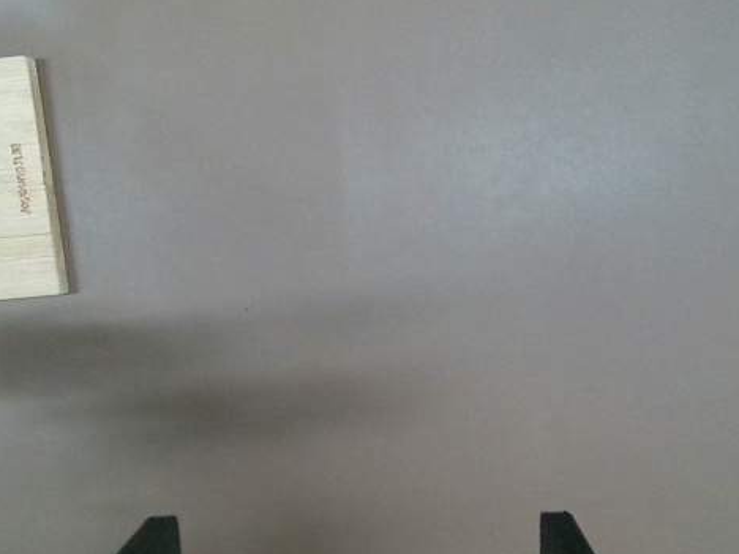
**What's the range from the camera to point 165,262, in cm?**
Around 64.2 centimeters.

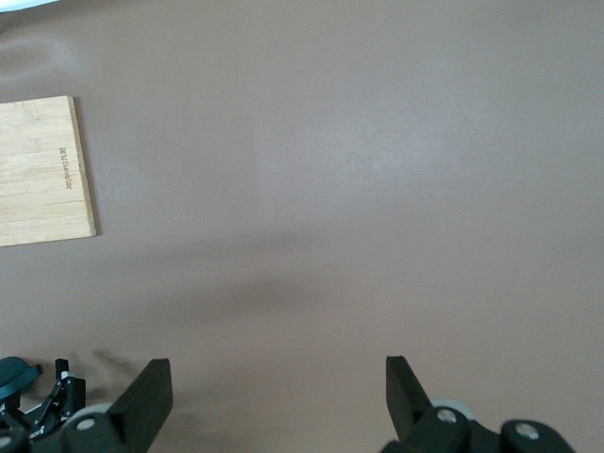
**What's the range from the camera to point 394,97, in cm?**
Around 58.9 centimeters.

